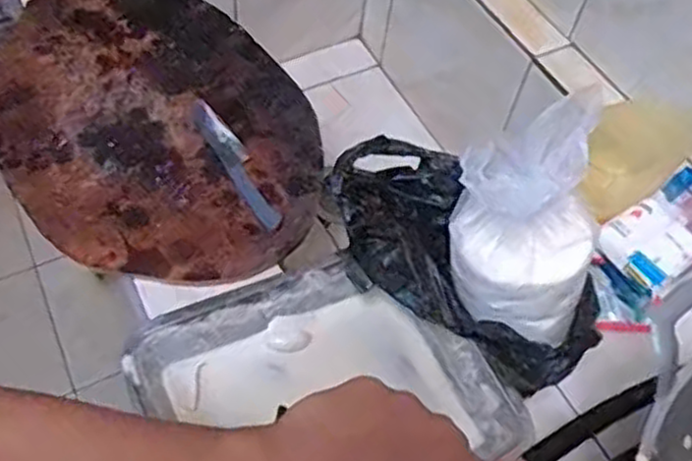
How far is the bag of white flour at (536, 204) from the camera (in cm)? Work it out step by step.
Edges: (570, 95), (554, 348)
True size: about 19.1 cm
Size in the image = sqrt((570 - 554)^2 + (348 - 95)^2) = 254 px
Focal length: about 750 px
Distance from the camera = focal length * true size / size in the image = 750 * 19.1 / 254 = 56.4 cm
